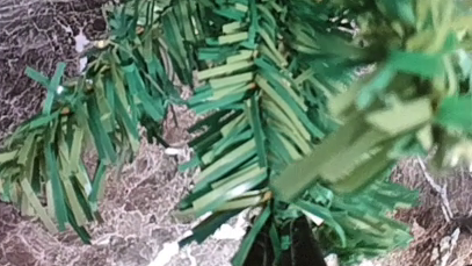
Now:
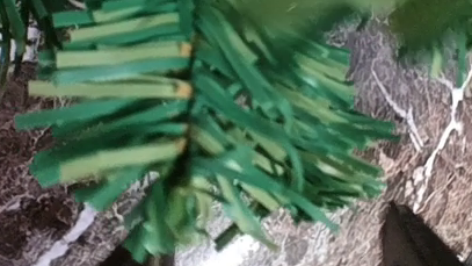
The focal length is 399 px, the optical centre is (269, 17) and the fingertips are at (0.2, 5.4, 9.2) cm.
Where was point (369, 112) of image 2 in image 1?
[408, 185]
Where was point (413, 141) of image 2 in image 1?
[444, 213]
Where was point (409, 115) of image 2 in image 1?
[444, 190]
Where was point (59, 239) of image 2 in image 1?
out of view
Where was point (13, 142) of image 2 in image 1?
[109, 190]
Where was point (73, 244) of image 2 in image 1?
out of view
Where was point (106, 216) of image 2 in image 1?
[180, 256]
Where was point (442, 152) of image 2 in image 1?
[469, 224]
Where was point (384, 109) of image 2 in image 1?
[422, 184]
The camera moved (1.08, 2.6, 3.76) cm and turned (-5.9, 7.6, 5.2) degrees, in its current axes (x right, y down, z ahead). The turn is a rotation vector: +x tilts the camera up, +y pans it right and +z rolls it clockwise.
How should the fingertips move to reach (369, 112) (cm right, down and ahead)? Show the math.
Match in image 1: (408, 185)
Lens distortion: too large to triangulate
Depth: about 24.4 cm
Right of the camera: about 6.4 cm
Down from the camera: about 6.0 cm
From the fingertips = (right, down, depth) - fingertips = (6.4, 6.0, 24.4) - (0.2, 5.4, 9.2) = (6.2, 0.6, 15.2) cm
Between the fingers? no
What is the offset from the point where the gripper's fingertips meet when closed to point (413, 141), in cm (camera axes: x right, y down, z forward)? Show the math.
Match in image 1: (444, 213)
Lens distortion: too large to triangulate
Depth: about 25.6 cm
Right of the camera: about 10.0 cm
Down from the camera: about 8.6 cm
From the fingertips = (right, down, depth) - fingertips = (10.0, 8.6, 25.6) - (0.2, 5.4, 9.2) = (9.8, 3.2, 16.4) cm
Between the fingers? no
